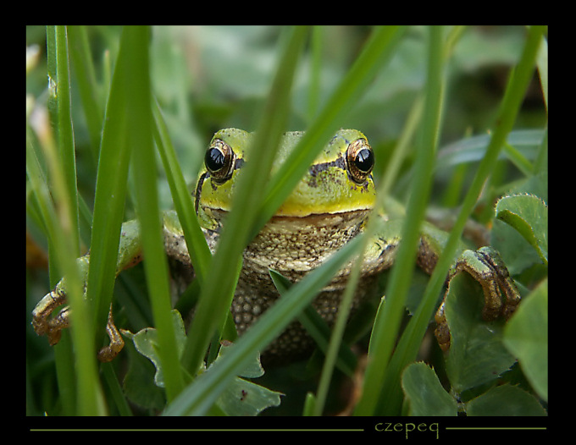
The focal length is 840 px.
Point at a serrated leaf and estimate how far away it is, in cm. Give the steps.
Pixel: (236, 387)
Edges: (123, 332), (277, 404)
Apparent size = sqrt((277 - 123)^2 + (404 - 332)^2) = 170 px
True size: about 1.5 cm
Distance from the camera = focal length * true size / apparent size = 840 * 1.5 / 170 = 7.4 cm
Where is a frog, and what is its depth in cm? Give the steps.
Pixel: (293, 243)
Edges: (36, 307), (493, 249)
Apparent size = sqrt((493 - 36)^2 + (307 - 249)^2) = 461 px
True size: about 5.0 cm
Distance from the camera = focal length * true size / apparent size = 840 * 5.0 / 461 = 9.1 cm
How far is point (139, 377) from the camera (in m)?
0.09
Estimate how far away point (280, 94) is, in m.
0.06
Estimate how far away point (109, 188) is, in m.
0.08
